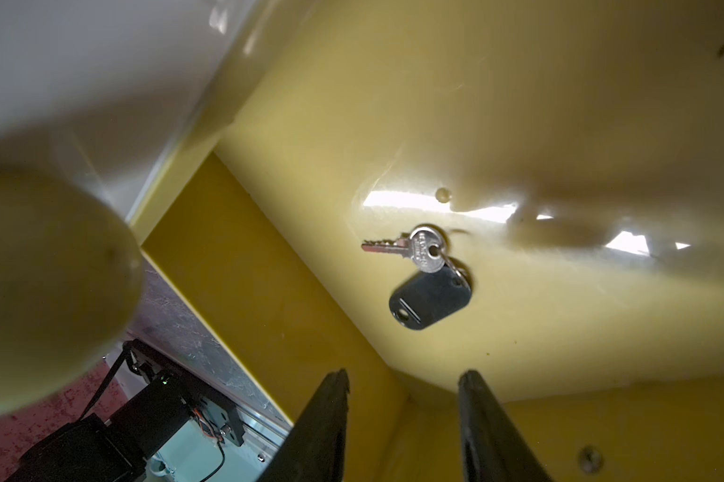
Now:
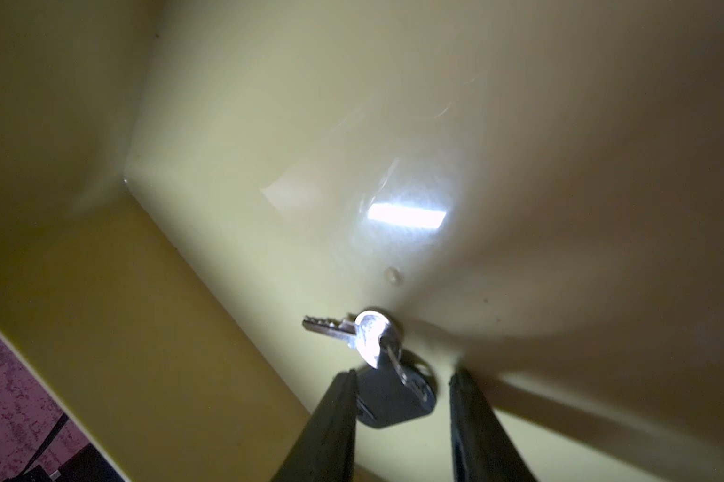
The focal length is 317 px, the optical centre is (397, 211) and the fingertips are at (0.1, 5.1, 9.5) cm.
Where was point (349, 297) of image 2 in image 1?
[404, 218]
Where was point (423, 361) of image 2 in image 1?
[463, 265]
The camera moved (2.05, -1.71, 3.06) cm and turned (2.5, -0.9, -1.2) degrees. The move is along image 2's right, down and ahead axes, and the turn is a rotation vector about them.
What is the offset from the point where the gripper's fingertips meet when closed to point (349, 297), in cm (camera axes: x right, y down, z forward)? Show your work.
Same point in image 1: (404, 218)
Lens distortion: small, but non-square pixels can throw off triangulation
Estimated depth ≈ 10.2 cm
Right of the camera ≈ -1.6 cm
Down from the camera ≈ 2.6 cm
From the fingertips = (right, down, depth) - fingertips = (-1.6, 2.6, 10.2) - (0.1, 5.1, 9.5) = (-1.7, -2.5, 0.7) cm
Is that point where the fingertips would close? no
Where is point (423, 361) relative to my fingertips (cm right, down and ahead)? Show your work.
Same point in image 1: (463, 265)
Lens distortion: small
Without the rotation = (463, 265) rotated by (-2.5, 0.9, 1.2) degrees = (467, 281)
Disparity in y = 281 - 361 = -80 px
Pixels from centre = 281 - 211 = 70 px
Depth = (focal length · move down - pixels from centre · move ahead) / disparity = (317 · (-1.71) - 70 · 3.06) / (-80) = (-542.07 - 214.2) / (-80) = -756.27 / (-80) = 9.5 cm
Right of the camera ≈ 0.8 cm
Down from the camera ≈ 4.2 cm
From the fingertips = (right, down, depth) - fingertips = (0.8, 4.2, 9.5) - (0.1, 5.1, 9.5) = (0.7, -0.9, 0.0) cm
Is that point where the fingertips would close? yes
